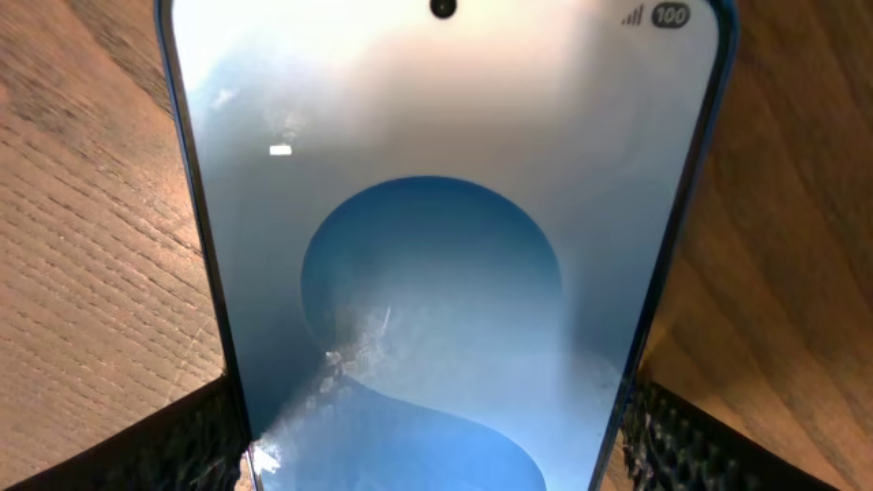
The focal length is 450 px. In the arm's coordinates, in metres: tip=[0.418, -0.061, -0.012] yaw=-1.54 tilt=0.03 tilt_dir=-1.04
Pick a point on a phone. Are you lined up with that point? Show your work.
Phone: pixel (444, 147)
Spot straight below the gripper: (435, 402)
Gap right in the picture: about 0.001 m
Gap up in the picture: about 0.057 m
Picture right, in the arm's axes = (cos(yaw), sin(yaw)) = (cos(-1.54), sin(-1.54)) = (0.031, -1.000)
Picture up, in the arm's axes = (-sin(yaw), cos(yaw)) = (1.000, 0.031)
Move = gap right * picture right + gap up * picture up = 0.001 * (0.031, -1.000) + 0.057 * (1.000, 0.031) = (0.057, 0.001) m
Target = tip + move = (0.418, -0.061) + (0.057, 0.001) = (0.475, -0.060) m
Distance to move = sqrt(0.057^2 + 0.001^2) = 0.057 m
Lined up (within 0.02 m)? 0.057 >= 0.02, so no
